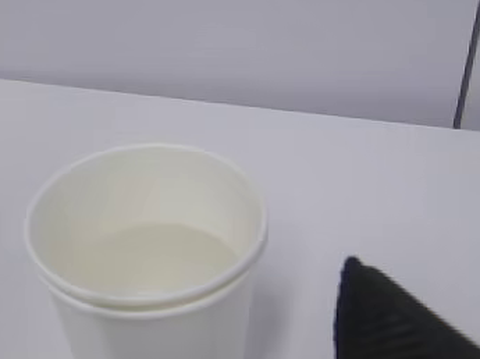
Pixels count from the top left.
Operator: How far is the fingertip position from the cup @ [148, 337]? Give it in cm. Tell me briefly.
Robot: Estimated at 7.2 centimetres.
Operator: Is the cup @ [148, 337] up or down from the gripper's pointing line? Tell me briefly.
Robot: Move down.
